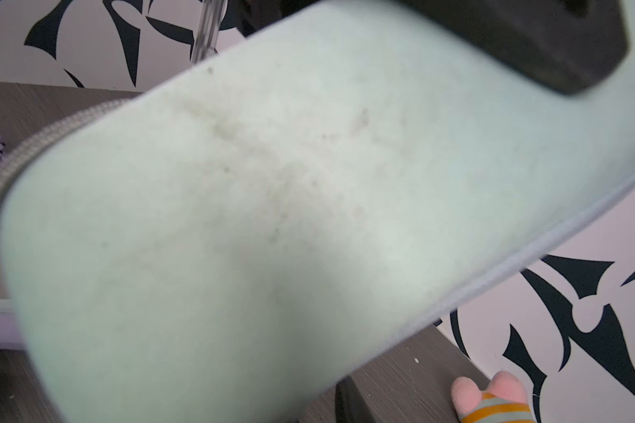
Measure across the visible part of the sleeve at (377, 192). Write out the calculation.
Physical span ≈ 7.9 cm
Opposite edges: (278, 22), (448, 312)
Span in pixels = √((448 − 278)² + (312 − 22)²) = 336 px
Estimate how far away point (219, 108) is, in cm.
6.1
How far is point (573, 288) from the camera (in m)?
0.418
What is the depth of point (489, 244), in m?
0.064
